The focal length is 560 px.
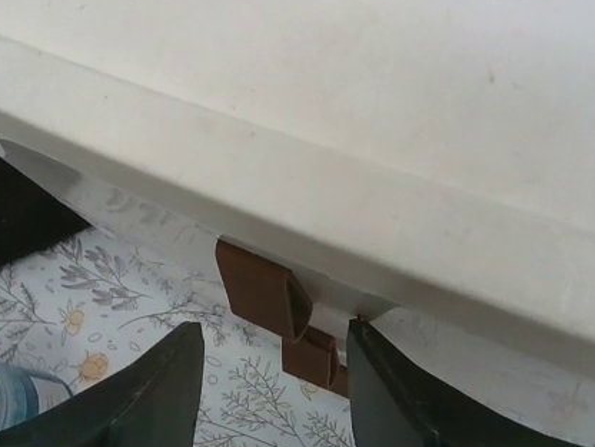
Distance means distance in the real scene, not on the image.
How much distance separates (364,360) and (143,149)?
0.204 ft

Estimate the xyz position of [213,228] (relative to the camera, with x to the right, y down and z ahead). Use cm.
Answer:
(-1.7, 0.1, 11.5)

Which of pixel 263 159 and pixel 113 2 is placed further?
pixel 113 2

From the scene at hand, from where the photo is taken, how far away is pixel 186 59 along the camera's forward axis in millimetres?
123

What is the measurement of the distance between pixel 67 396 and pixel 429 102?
0.321 meters

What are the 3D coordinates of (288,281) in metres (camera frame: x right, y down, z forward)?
(-0.002, 0.014, 0.132)

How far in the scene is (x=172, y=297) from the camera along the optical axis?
0.368 m

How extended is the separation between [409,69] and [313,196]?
38 mm

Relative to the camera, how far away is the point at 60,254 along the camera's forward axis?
39.8 cm

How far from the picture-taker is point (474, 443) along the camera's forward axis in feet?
0.234

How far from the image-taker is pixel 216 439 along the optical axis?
32.6cm

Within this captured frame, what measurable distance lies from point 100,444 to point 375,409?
0.174 feet

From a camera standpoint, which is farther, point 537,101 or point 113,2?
point 113,2

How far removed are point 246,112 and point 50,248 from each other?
334 mm

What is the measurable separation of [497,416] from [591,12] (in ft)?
0.264

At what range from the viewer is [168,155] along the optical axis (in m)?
0.105

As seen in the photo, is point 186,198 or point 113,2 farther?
point 113,2

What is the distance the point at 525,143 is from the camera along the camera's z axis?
0.350 feet

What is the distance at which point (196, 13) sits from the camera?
12.6 centimetres

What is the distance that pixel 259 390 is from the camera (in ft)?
1.090

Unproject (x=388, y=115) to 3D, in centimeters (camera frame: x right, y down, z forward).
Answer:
(1.8, -2.1, 11.3)
